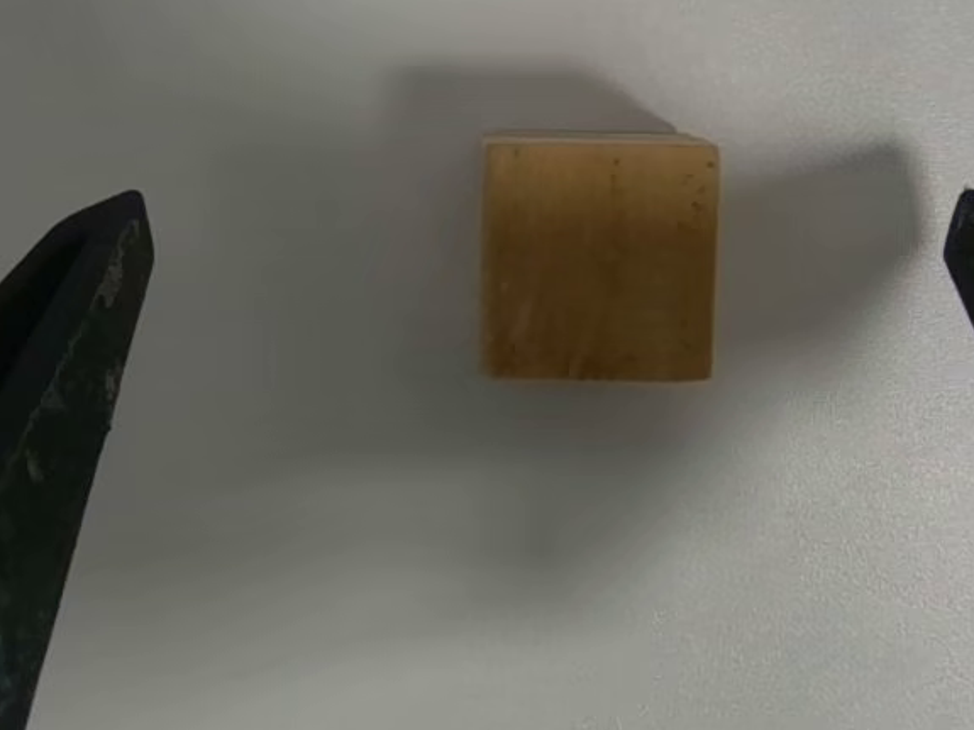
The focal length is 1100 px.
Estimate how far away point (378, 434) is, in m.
0.149
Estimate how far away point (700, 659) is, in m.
0.151
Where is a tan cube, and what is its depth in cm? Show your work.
Location: (602, 256)
Edges: (601, 132), (601, 380)
Size in pixels = 380 - 132 = 248 px
Real size ≈ 2.7 cm
Distance = focal length * real size / size in pixels = 1100 * 2.7 / 248 = 12.0 cm
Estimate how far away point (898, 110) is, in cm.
14.0
